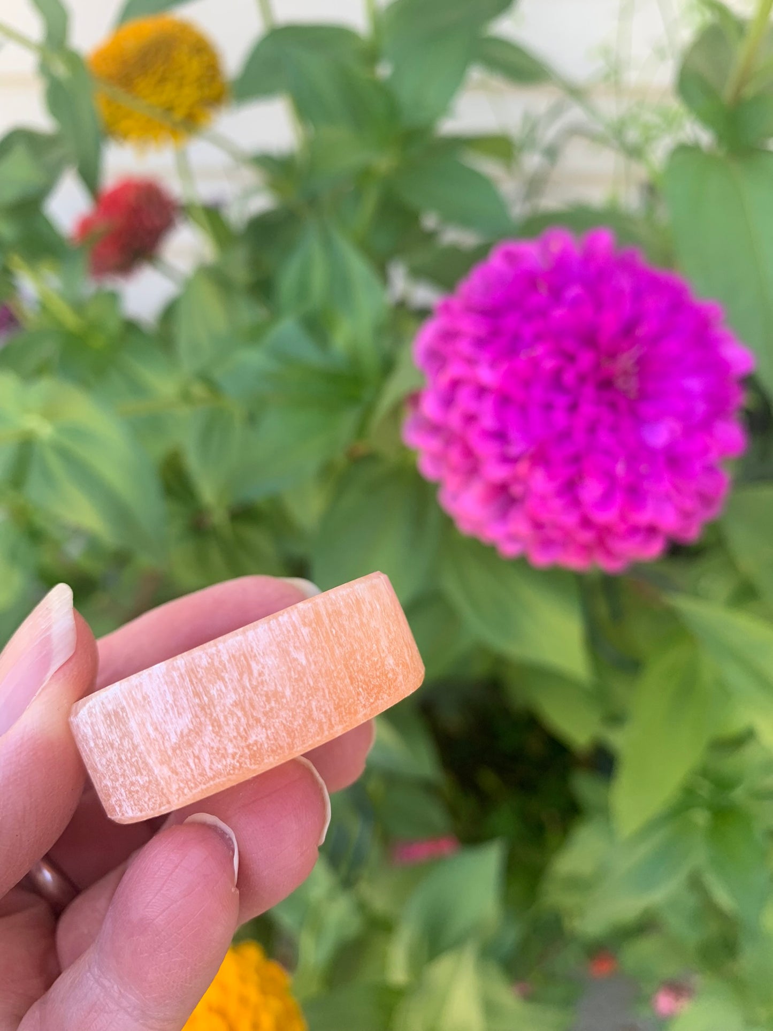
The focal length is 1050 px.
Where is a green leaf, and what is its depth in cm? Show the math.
Location: (661, 734)
Edges: (627, 835), (695, 646)
Apparent size = √((695 − 627)² + (835 − 646)²) = 201 px
True size ≈ 6.3 cm
Distance from the camera = focal length × true size ÷ apparent size = 1050 × 6.3 ÷ 201 = 32.9 cm
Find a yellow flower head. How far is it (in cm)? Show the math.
Location: (158, 79)
Edges: (101, 113), (213, 47)
Apparent size = √((213 − 101)² + (113 − 47)²) = 130 px
True size ≈ 4.8 cm
Distance from the camera = focal length × true size ÷ apparent size = 1050 × 4.8 ÷ 130 = 38.8 cm
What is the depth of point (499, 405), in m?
0.288
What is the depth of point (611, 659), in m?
0.402
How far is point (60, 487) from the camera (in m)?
0.305
